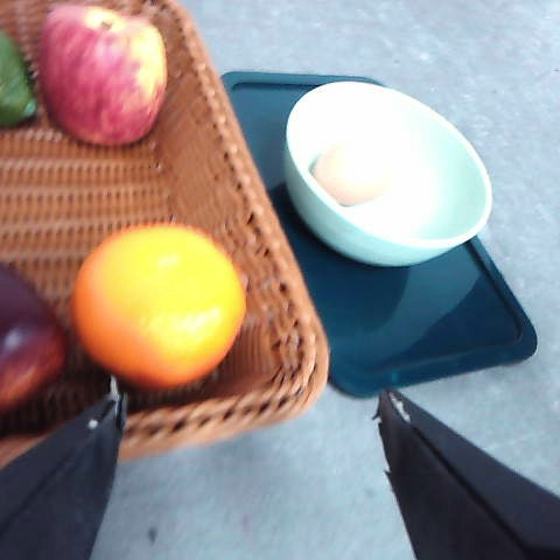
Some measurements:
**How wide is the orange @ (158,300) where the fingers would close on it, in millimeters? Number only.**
74

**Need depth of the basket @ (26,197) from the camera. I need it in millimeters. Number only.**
297

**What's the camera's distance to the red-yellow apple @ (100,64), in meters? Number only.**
0.28

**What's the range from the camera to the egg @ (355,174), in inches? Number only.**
14

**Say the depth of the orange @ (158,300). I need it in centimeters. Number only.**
22

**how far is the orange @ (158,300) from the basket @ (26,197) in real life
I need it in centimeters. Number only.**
13

